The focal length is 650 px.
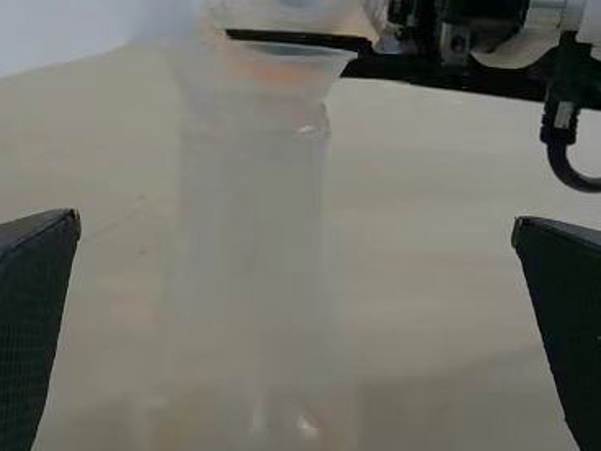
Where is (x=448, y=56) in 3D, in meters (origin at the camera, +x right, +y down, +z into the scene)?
(0.051, -0.058, 0.222)

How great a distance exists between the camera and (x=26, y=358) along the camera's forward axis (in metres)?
0.076

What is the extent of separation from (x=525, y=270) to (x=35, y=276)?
73 millimetres

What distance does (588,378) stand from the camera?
8.5cm

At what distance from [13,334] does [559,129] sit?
0.727ft

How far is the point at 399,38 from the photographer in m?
0.228

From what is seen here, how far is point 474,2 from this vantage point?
20.7 centimetres

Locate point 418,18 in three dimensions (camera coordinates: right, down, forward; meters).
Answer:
(0.041, -0.071, 0.222)

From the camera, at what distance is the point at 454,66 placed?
232mm

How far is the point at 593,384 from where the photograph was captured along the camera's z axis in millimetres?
84

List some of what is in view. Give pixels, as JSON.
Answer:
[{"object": "small clear funnel", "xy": [284, 62]}, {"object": "bottle", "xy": [253, 306]}]

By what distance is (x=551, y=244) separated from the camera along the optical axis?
0.095 m

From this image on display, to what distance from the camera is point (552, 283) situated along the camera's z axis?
3.70 inches
